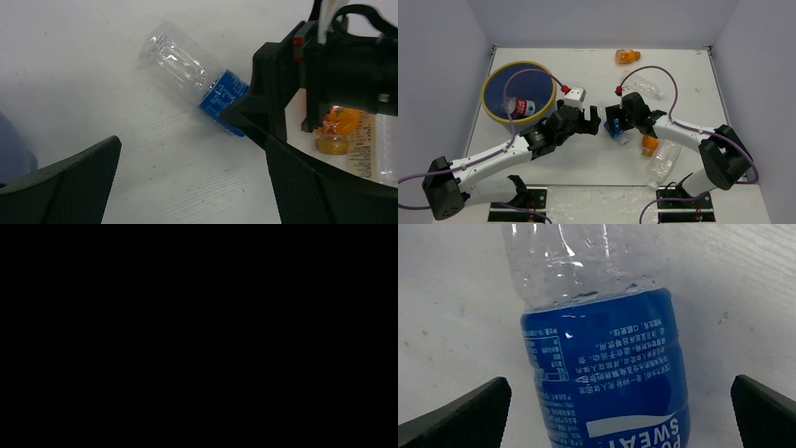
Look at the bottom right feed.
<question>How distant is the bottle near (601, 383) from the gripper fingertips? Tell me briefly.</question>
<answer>Close to 0.6 inches.</answer>
